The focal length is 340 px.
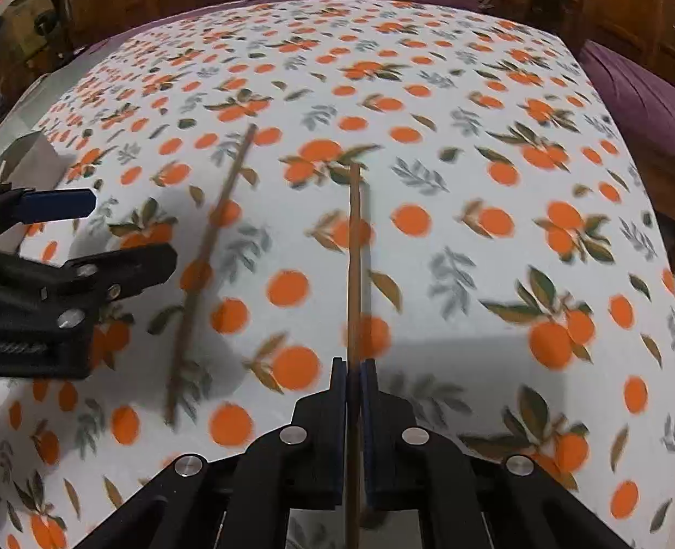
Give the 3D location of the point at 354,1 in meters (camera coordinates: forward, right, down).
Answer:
(0.413, 0.021, -0.446)

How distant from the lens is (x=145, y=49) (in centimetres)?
42.3

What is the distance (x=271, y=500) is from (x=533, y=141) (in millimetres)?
268

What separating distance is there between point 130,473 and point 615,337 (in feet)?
0.865

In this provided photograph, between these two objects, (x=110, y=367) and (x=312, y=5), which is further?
(x=312, y=5)

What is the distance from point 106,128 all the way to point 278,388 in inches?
13.58

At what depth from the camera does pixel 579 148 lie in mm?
206

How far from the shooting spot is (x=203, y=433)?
0.132 metres

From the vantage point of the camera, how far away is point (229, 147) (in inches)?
8.87

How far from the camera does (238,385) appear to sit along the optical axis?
14.2 centimetres

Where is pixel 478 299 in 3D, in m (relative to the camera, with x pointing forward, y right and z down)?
(0.153, 0.068, 0.012)

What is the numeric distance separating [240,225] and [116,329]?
0.096m

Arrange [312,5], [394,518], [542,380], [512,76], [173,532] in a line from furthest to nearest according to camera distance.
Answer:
1. [312,5]
2. [512,76]
3. [542,380]
4. [394,518]
5. [173,532]

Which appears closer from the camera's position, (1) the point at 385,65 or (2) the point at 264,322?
(2) the point at 264,322

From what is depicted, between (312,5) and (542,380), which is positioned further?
(312,5)

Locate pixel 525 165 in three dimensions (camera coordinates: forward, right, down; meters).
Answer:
(0.197, 0.128, -0.076)

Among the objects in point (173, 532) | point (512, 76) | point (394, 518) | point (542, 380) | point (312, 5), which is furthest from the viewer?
point (312, 5)

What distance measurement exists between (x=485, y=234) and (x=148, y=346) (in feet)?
0.629

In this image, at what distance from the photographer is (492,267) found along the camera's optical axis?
0.160m

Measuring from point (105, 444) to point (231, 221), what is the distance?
0.483 ft

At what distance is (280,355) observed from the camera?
148 mm

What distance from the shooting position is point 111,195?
21.9cm

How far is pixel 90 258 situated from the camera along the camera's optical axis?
97 millimetres
